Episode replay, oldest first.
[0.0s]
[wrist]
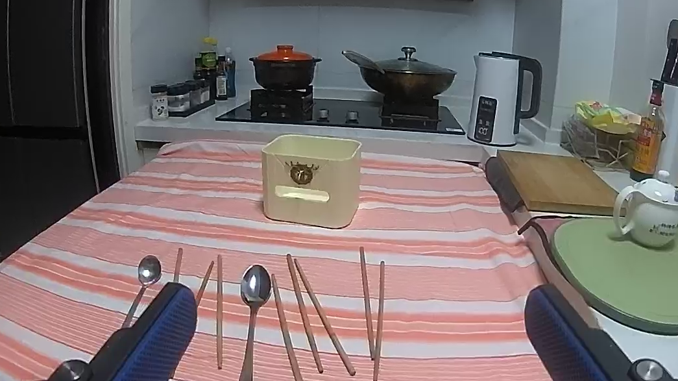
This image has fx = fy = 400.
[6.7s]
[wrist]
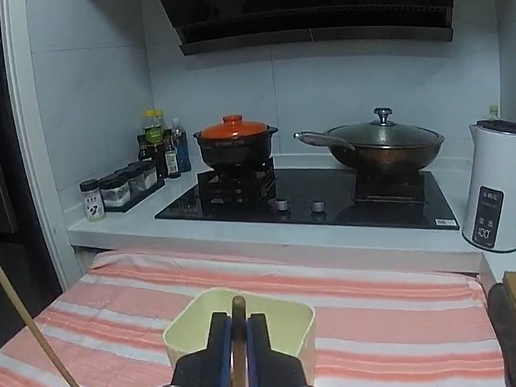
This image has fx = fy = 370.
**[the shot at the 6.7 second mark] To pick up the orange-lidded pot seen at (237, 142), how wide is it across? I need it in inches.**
About 8.0 in

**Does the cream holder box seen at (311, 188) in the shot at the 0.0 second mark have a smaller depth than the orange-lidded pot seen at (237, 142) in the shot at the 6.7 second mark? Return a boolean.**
True

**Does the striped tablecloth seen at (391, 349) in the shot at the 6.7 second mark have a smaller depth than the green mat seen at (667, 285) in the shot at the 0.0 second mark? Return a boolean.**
False

